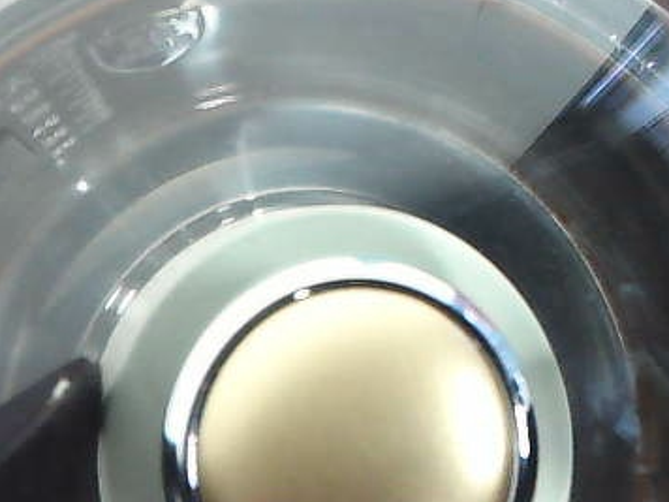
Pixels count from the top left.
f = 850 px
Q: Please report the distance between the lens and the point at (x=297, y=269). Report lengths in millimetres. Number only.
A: 112
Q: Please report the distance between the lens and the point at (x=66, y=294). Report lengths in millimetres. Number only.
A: 232
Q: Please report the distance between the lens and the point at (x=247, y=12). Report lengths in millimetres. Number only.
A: 187
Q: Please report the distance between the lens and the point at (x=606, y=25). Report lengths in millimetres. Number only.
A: 186
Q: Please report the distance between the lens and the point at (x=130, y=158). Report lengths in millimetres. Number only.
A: 217
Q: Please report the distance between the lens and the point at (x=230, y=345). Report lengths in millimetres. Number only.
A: 108
